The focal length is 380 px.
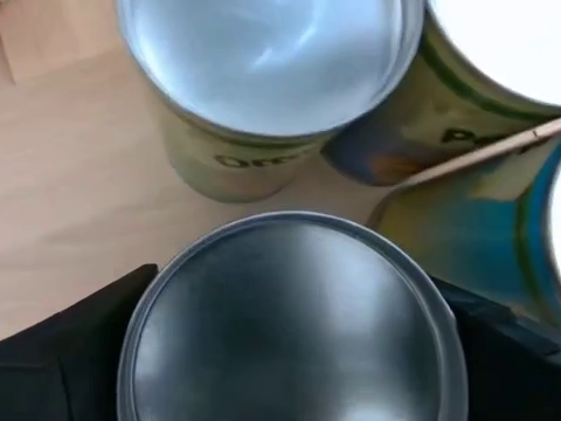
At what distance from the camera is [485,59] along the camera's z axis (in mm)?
92

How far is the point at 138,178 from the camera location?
6.71 inches

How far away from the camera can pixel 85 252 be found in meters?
0.162

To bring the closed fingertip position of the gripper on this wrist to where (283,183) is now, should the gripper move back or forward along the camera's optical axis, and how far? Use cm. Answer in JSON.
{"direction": "forward", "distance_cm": 4.5}

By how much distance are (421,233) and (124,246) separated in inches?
4.89

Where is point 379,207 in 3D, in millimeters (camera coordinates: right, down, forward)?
(47, -1, 187)

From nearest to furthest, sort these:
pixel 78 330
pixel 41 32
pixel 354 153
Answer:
pixel 78 330 → pixel 354 153 → pixel 41 32

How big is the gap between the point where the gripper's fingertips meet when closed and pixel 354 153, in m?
0.071

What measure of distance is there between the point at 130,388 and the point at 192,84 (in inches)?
2.43

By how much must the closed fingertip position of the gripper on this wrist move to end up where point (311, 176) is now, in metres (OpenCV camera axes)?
(0.015, -0.036, 0.075)

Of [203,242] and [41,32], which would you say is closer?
[203,242]

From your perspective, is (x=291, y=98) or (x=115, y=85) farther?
(x=115, y=85)

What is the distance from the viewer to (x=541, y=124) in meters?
0.102

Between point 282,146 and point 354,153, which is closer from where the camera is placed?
point 282,146

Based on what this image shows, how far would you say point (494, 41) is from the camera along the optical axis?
0.094 metres

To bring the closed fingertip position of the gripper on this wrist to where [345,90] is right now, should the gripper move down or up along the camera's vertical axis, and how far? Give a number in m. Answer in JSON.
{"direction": "up", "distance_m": 0.046}

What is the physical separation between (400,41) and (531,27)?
0.112 ft

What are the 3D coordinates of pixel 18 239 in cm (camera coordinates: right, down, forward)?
(-11.8, 1.3, 15.8)

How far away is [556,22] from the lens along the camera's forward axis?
3.90 inches

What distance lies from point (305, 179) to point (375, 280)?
0.108 metres

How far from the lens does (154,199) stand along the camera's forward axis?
0.171 meters

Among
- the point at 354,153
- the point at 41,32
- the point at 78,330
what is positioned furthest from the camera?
the point at 41,32

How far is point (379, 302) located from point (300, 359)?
0.020 meters

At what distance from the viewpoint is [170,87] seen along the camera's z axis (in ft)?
0.253

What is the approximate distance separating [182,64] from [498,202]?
0.286ft

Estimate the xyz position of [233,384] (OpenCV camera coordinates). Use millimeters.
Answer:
(-9, 34, 73)

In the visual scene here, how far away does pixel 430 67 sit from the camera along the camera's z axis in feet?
0.317
